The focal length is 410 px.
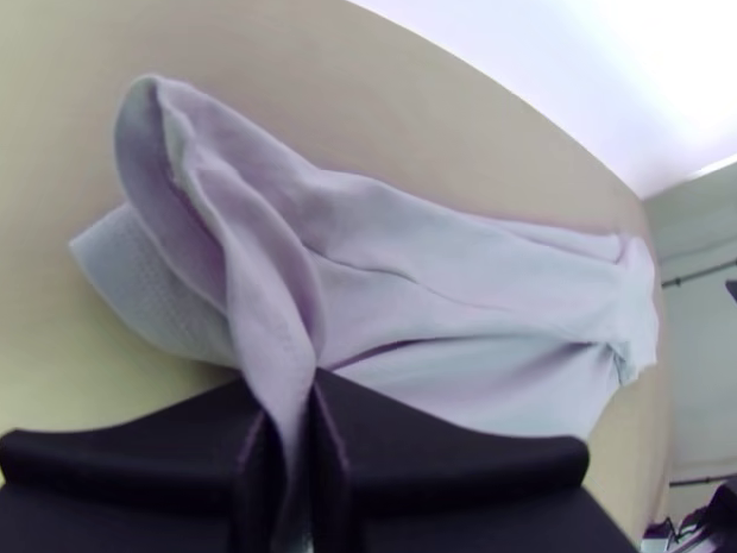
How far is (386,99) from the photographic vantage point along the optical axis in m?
0.226

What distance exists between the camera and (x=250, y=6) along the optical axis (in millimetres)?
177

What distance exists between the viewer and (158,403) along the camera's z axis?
0.115 m

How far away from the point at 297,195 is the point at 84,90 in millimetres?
96

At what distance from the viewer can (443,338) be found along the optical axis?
0.625ft

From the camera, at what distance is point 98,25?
121mm

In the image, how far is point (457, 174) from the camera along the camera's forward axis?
0.252m

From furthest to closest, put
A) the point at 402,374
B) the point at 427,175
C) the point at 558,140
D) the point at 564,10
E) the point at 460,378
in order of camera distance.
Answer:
the point at 558,140, the point at 564,10, the point at 427,175, the point at 460,378, the point at 402,374

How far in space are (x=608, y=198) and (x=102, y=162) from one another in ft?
2.043

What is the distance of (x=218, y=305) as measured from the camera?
0.393 feet

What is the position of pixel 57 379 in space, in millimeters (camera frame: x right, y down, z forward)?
(-92, 33, 95)

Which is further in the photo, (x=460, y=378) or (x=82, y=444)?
(x=460, y=378)

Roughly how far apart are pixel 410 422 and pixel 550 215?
332 millimetres

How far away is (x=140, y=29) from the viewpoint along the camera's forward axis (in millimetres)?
134

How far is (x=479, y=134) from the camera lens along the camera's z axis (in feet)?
0.951

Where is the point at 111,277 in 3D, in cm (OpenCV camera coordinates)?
(-7.9, 0.1, 10.9)

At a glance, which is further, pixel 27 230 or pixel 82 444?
pixel 27 230

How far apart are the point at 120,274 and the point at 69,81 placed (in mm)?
82

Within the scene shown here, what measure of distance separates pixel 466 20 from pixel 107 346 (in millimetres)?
358

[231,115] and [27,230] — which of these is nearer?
[27,230]

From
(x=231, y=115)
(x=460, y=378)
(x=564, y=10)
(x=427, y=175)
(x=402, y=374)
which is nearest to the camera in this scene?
(x=231, y=115)

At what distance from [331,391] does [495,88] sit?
1.148 ft

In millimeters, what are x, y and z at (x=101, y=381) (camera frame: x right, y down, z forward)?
(-80, 33, 104)
